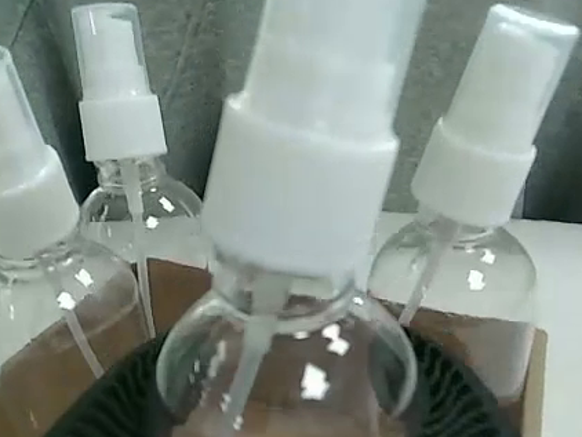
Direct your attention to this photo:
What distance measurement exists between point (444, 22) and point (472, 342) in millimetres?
193

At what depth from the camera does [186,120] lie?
36.5 centimetres

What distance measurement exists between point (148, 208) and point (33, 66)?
0.823 ft

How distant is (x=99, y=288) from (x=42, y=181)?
0.033m

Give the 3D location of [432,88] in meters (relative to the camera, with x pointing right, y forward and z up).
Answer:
(0.070, 0.313, 0.064)

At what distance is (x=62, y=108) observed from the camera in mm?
415

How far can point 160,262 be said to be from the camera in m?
0.205

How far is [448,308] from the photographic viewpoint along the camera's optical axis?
15.4cm

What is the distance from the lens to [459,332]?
154 millimetres

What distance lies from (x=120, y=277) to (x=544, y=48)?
4.63 inches

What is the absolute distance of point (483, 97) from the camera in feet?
0.431

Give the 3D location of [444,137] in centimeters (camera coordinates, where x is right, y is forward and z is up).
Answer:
(3.4, 13.9, 1.8)

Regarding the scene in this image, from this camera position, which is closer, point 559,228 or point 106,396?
point 106,396

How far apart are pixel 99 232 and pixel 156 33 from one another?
183mm

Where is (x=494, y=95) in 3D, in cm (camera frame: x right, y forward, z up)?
(4.2, 13.0, 2.5)

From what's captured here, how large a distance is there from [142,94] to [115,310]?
0.206ft

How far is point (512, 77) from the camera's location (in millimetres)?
128

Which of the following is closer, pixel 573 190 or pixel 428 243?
pixel 428 243

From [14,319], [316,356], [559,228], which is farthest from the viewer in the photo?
[559,228]

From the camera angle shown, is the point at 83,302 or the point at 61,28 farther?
the point at 61,28

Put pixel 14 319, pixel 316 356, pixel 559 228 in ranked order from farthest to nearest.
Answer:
1. pixel 559 228
2. pixel 14 319
3. pixel 316 356

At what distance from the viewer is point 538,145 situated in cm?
33.9

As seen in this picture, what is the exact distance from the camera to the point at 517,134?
13.2 centimetres
